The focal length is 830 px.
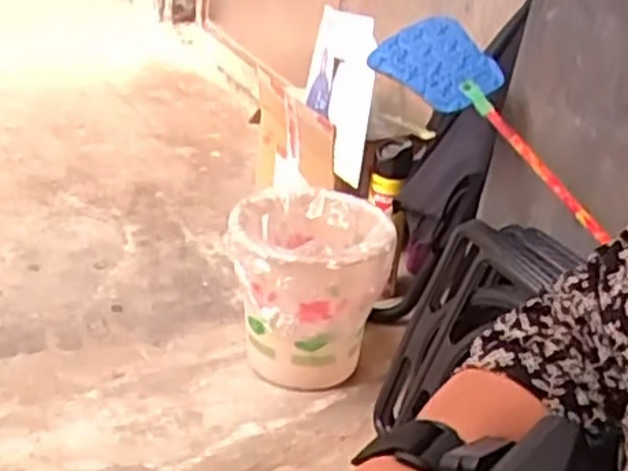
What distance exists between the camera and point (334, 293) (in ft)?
3.389

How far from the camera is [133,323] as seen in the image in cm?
124.2

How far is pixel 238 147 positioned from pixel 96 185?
0.273 metres

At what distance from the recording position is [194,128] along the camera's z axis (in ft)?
5.355

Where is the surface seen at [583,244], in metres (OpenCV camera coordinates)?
(0.289, 0.010, 0.892)

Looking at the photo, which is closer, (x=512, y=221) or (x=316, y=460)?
(x=512, y=221)

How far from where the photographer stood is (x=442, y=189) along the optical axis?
1.067 meters

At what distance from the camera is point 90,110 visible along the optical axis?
1627 mm

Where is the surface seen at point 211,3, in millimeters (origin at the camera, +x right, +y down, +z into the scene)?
(-227, -512, 1832)

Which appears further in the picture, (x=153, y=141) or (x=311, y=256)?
(x=153, y=141)

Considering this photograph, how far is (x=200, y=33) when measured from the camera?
190.8 centimetres

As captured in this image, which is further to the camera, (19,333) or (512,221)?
(19,333)

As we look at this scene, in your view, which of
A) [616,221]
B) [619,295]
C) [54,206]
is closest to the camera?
[619,295]

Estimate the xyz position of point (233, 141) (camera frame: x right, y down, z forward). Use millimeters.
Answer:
(-155, -180, 1589)

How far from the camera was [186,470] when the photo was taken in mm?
1005

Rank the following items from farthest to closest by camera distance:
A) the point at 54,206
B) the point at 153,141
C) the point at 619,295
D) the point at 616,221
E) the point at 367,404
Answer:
the point at 153,141
the point at 54,206
the point at 367,404
the point at 616,221
the point at 619,295

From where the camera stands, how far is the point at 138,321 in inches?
49.12

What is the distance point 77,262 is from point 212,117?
459 millimetres

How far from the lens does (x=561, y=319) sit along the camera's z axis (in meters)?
0.382

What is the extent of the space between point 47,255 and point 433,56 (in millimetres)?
759

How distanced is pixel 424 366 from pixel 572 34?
409 millimetres

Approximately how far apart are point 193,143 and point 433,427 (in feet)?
4.350

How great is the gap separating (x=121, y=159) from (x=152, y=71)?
290 millimetres
